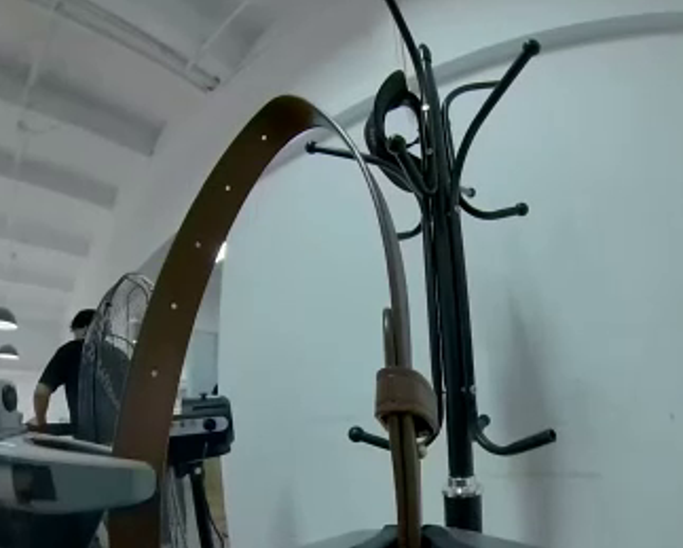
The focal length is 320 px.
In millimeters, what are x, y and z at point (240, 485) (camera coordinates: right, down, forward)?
(-454, 823, 1115)

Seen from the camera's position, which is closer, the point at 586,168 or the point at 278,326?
the point at 586,168

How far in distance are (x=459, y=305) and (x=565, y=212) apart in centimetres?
51.3

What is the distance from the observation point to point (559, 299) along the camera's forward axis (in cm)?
61.1

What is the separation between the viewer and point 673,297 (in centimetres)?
45.4

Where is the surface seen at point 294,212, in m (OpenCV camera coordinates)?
(-0.180, -0.238, 1.294)

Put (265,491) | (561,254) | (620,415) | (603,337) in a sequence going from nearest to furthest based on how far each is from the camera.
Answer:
(620,415)
(603,337)
(561,254)
(265,491)

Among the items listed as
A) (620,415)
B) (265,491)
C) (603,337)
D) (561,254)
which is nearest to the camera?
(620,415)

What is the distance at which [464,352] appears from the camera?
0.356 meters

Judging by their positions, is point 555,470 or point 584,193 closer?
point 555,470

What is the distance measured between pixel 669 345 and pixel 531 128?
2.157 feet

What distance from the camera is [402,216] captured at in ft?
3.132

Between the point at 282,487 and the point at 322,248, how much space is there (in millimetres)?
847

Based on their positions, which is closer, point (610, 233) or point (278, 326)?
point (610, 233)

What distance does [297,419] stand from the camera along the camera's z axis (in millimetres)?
993

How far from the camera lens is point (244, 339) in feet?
4.231

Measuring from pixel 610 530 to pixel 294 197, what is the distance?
1446mm

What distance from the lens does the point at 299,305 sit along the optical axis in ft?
3.704

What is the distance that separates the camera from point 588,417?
48.6 centimetres

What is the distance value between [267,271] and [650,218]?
4.050ft

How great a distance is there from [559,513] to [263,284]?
123.3cm

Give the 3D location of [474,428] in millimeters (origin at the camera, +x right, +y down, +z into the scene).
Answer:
(157, 180, 325)

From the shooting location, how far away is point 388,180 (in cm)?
103.8
